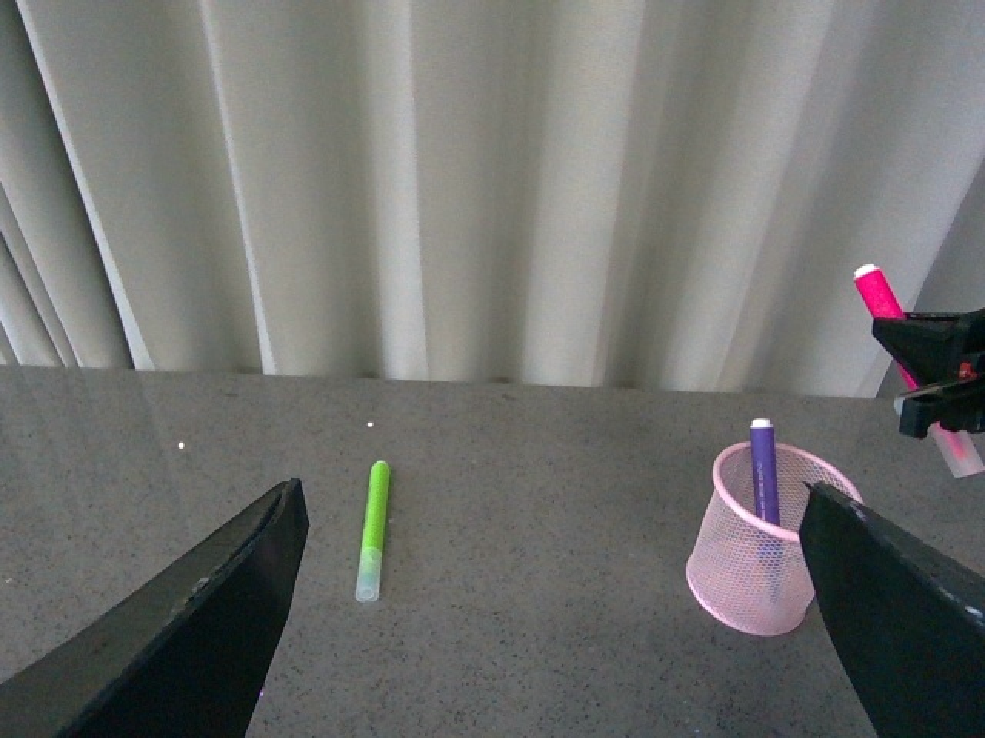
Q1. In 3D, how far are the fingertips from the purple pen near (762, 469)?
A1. 34.2 cm.

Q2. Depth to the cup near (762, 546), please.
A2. 36.0 cm.

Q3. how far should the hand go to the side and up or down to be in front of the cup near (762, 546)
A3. Right by 15.1 cm; down by 19.7 cm.

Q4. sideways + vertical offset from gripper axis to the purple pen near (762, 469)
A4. Right by 16.8 cm; down by 18.1 cm.

